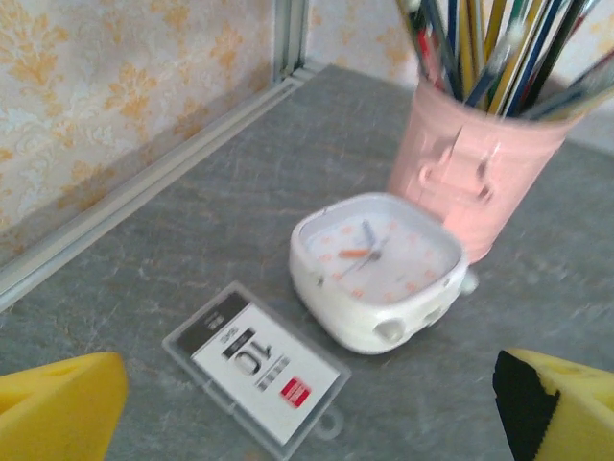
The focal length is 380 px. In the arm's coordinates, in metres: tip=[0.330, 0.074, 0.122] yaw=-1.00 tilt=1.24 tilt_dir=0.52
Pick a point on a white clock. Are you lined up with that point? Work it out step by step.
White clock: at (376, 264)
Where the gripper would land if lowered vertically: below the image
Offset right in the image ≈ 0.049 m
Offset up in the image ≈ 0.100 m
Image right, in the arm's axes = (cos(yaw), sin(yaw)) = (cos(-1.00), sin(-1.00)) = (0.540, -0.841)
Image up, in the arm's axes = (-sin(yaw), cos(yaw)) = (0.841, 0.540)
Move = offset right × image right + offset up × image up = 0.049 × (0.540, -0.841) + 0.100 × (0.841, 0.540) = (0.111, 0.013) m
Goal = tip + move = (0.330, 0.074) + (0.111, 0.013) = (0.441, 0.087) m
Distance to move = √(0.111² + 0.013²) = 0.112 m
Lined up (within 0.02 m)? 0.112 ≥ 0.02, so no
